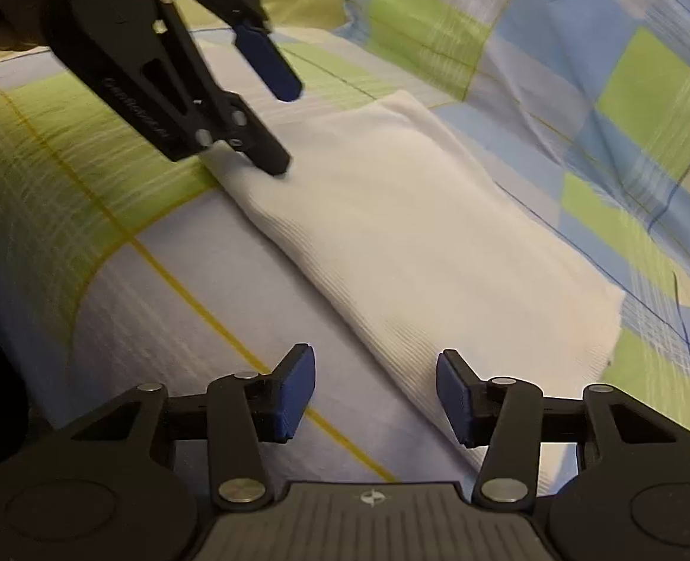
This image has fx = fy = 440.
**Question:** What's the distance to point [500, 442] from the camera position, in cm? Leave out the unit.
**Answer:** 7.2

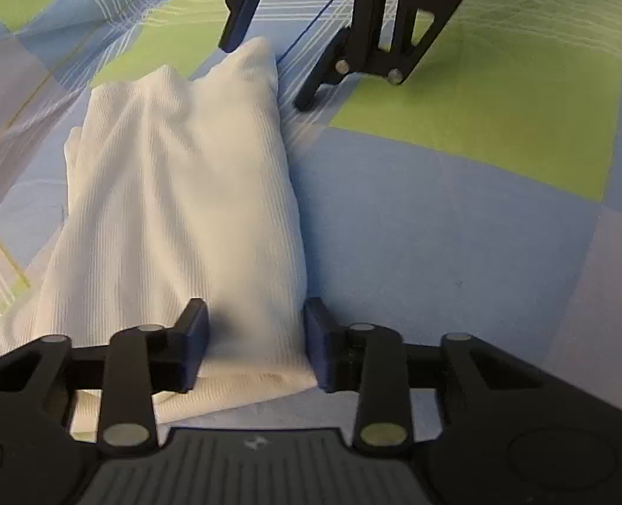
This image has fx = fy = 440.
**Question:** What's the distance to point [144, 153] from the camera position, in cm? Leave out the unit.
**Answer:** 22.2

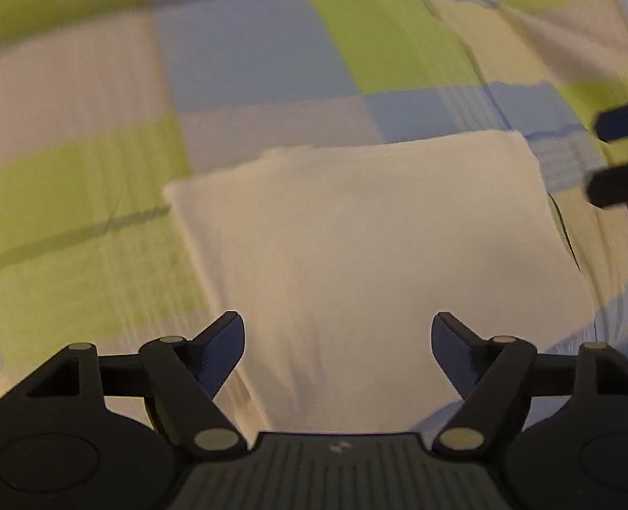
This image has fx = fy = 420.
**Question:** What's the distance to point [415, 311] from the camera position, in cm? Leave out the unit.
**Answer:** 31.6

